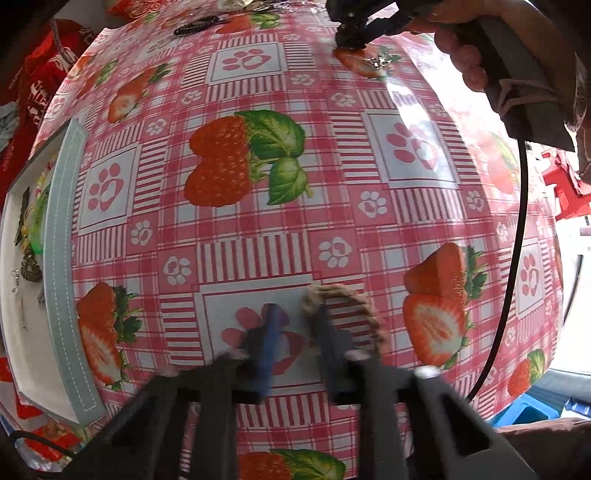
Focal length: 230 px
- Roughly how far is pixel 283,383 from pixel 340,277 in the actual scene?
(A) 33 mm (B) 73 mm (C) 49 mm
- (B) 73 mm
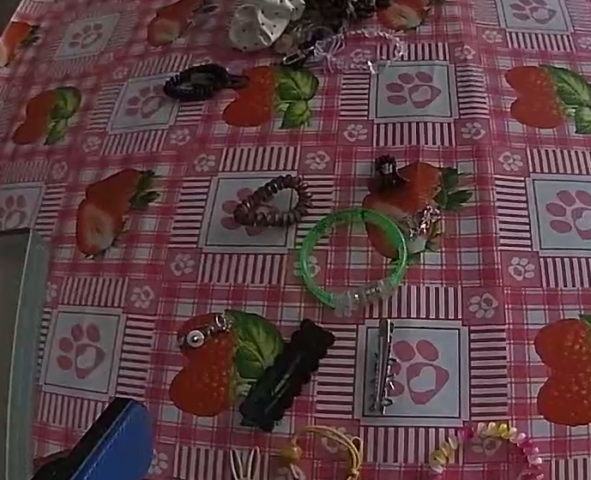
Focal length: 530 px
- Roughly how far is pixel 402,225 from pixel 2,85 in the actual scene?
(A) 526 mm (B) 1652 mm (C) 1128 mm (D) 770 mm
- (A) 526 mm
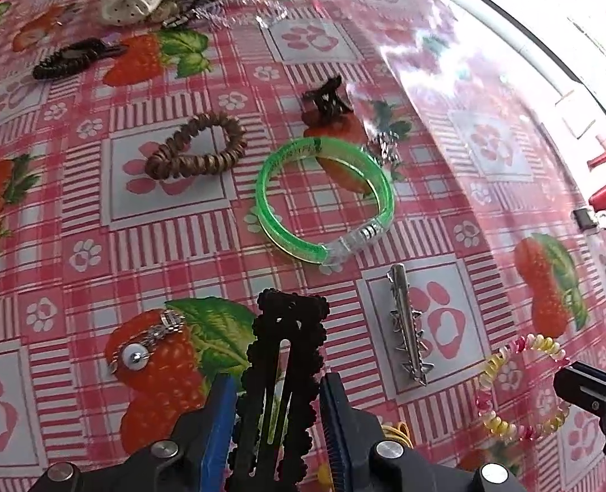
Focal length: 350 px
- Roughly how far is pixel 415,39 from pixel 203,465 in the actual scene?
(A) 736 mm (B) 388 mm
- (B) 388 mm
